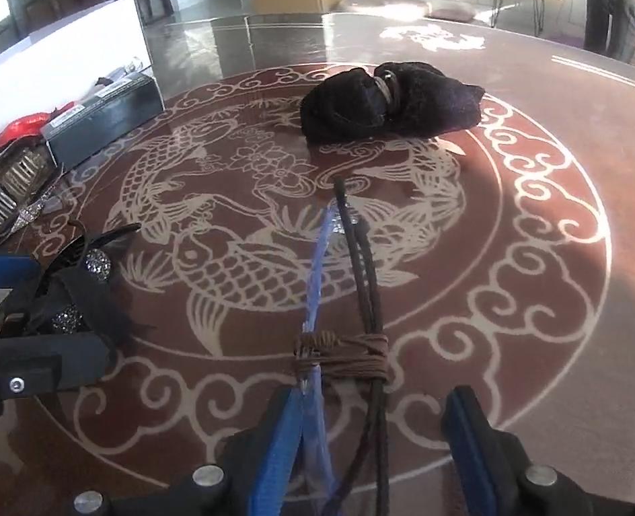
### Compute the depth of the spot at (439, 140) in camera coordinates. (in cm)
22.9 centimeters

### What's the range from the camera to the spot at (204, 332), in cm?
15.6 centimeters

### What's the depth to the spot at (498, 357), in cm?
13.0 centimeters

